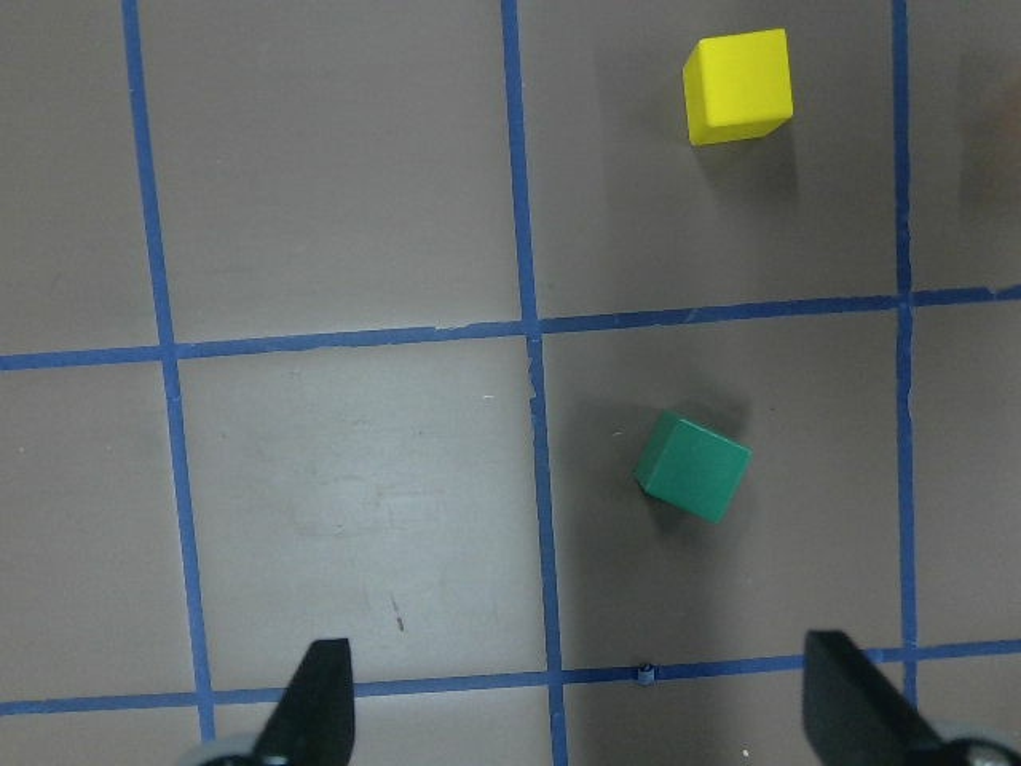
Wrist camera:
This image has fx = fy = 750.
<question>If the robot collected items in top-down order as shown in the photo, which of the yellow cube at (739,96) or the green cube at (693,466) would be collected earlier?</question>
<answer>the yellow cube</answer>
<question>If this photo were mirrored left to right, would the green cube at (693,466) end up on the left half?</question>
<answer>yes</answer>
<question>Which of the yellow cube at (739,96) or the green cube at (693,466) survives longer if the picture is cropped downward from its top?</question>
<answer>the green cube</answer>
